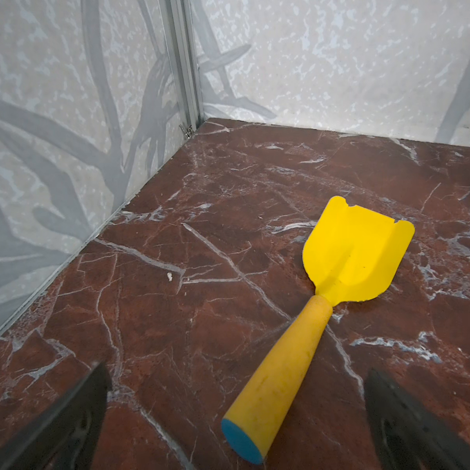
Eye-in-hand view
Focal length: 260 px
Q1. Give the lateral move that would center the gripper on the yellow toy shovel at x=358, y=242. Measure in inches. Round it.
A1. About 4 in to the right, I think.

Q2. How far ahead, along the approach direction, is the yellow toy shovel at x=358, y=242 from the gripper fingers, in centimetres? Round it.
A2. Approx. 13 cm.

